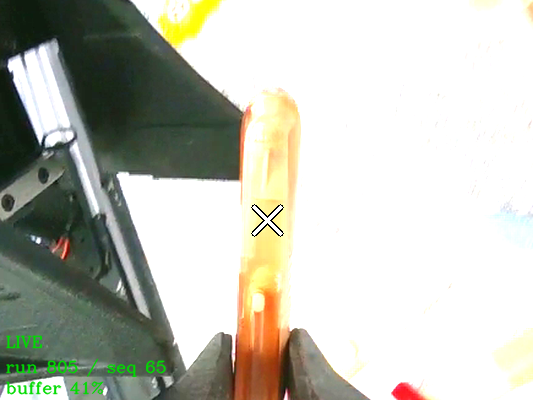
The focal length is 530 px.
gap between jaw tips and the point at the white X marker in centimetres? 4.6
